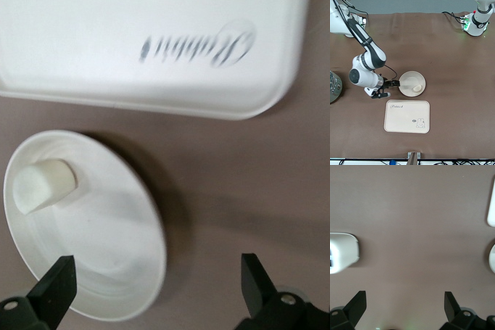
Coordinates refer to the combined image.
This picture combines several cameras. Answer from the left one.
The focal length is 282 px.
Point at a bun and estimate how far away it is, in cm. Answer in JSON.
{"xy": [45, 185], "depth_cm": 25.1}
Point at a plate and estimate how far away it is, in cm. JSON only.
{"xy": [103, 243], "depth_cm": 28.2}
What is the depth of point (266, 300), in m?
0.111
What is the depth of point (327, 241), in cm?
20.0
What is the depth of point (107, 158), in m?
0.245
